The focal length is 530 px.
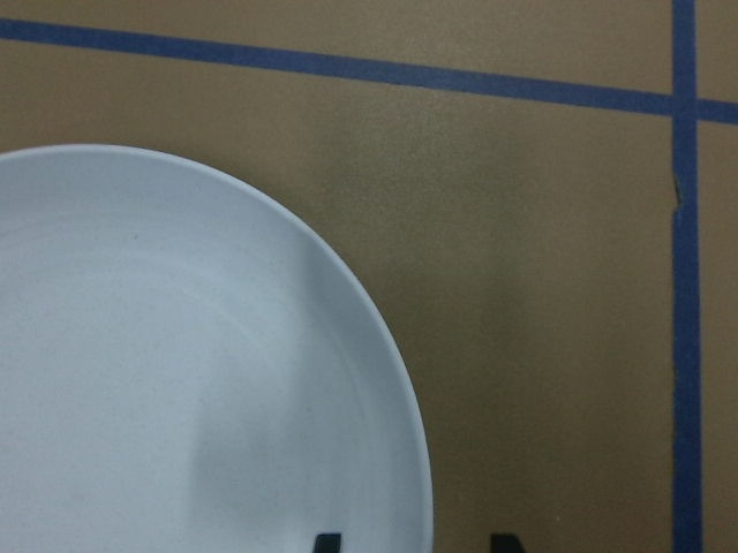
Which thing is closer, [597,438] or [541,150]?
[597,438]

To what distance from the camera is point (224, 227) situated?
18.2cm

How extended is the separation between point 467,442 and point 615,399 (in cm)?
5.4

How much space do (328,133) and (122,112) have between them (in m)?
0.08

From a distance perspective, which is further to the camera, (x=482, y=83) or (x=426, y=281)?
(x=482, y=83)

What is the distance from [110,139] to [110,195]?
0.128 feet

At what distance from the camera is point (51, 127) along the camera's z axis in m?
0.21

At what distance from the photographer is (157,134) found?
212 mm

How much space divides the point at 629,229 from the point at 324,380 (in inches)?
5.02

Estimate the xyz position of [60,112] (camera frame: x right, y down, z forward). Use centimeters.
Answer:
(-12.5, -6.5, 21.4)

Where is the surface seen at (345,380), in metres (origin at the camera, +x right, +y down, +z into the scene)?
(-0.008, 0.034, 0.172)

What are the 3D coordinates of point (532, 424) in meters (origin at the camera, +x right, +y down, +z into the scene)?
(0.056, 0.052, 0.184)

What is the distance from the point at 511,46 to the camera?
0.22 metres

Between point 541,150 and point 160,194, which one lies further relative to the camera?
point 541,150

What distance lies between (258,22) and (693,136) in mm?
184

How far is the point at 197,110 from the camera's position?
0.21m

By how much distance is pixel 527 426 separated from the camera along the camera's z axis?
0.18 metres

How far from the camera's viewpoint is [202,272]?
0.615 feet

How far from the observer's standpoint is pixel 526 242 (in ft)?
0.66

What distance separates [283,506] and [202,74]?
0.17 metres

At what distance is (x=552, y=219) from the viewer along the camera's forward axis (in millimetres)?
203
